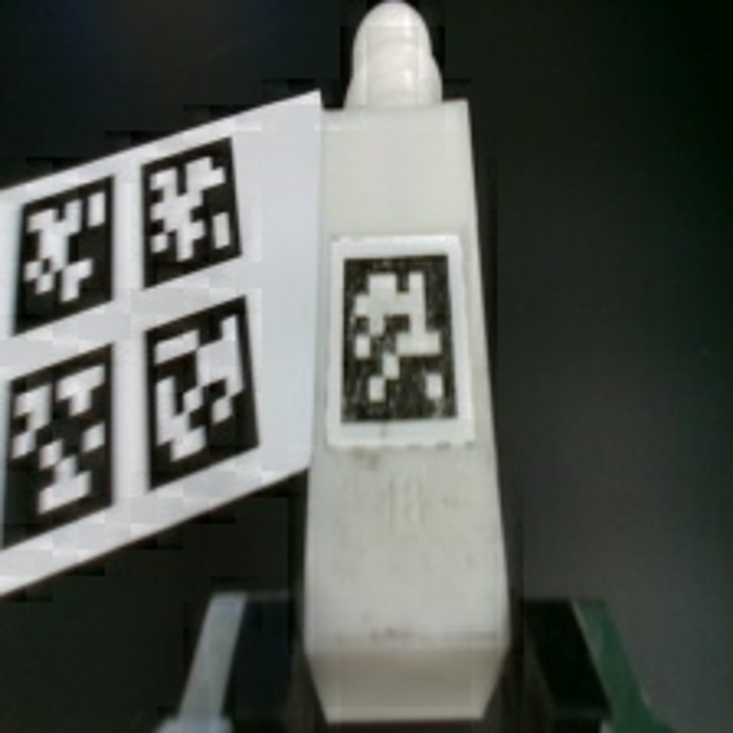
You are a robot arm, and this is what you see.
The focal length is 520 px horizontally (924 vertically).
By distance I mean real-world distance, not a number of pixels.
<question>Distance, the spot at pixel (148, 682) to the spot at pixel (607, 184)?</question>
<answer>24.8 cm</answer>
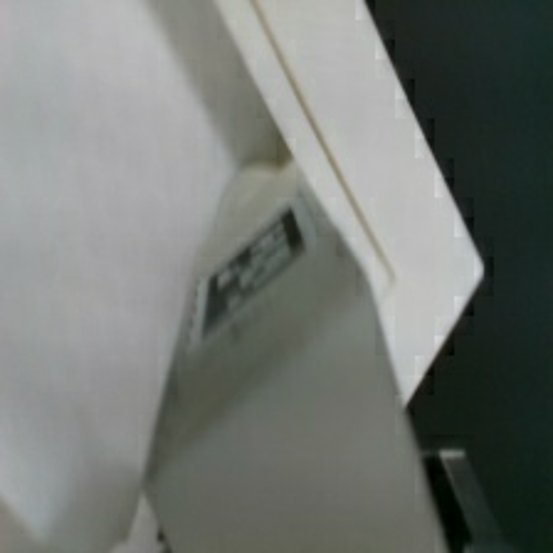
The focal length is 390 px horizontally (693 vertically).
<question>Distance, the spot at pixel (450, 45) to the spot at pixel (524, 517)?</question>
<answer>12.0 cm</answer>
